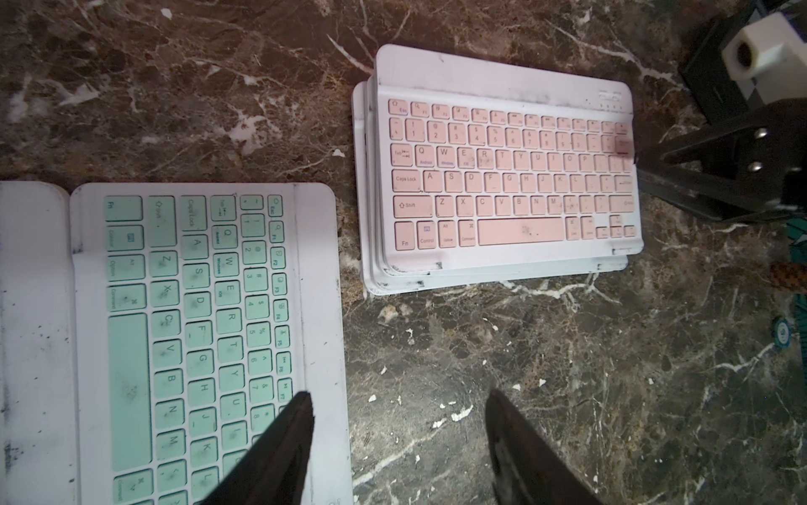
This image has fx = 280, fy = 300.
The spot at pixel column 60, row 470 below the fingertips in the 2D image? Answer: Yes
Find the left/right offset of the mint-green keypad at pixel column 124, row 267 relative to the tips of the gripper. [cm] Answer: 16.2 cm left
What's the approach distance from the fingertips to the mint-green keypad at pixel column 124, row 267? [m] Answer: 0.082 m
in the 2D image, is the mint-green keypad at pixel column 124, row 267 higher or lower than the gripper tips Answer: Higher
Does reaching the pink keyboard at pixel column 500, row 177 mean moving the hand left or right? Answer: Right
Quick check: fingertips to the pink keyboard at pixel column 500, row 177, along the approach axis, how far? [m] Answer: 0.161 m
